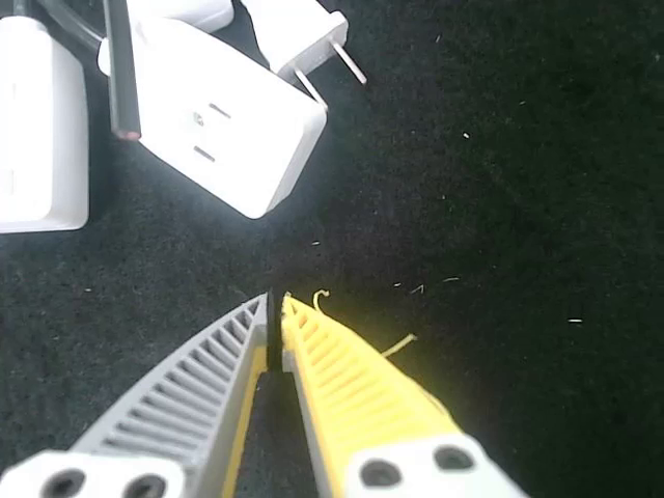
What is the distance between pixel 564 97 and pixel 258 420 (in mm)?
120

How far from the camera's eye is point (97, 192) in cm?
13.1

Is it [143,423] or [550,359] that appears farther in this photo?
[550,359]

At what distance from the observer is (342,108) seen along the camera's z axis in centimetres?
13.0

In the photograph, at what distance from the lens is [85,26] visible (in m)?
0.133

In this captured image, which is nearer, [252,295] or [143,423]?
[143,423]

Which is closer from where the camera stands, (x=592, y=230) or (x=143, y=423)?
(x=143, y=423)

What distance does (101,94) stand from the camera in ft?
0.435

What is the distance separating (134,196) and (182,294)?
30 millimetres

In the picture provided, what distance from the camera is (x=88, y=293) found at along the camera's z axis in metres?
0.129

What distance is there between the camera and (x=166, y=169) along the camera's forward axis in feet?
0.429

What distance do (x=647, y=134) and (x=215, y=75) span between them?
11.5cm

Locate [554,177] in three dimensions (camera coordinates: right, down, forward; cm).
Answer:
(6.3, -1.7, 12.8)

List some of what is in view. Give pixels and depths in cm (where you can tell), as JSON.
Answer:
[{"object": "white outlet socket", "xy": [224, 131], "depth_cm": 11.4}, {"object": "black cord", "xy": [119, 61]}, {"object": "two-prong plug", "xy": [301, 32], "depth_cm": 12.1}]

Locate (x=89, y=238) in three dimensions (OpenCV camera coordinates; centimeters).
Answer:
(-6.3, -0.1, 13.0)

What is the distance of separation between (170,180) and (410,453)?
9.4 centimetres

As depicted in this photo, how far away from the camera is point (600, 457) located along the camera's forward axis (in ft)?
0.403

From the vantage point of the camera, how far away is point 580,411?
12.4cm
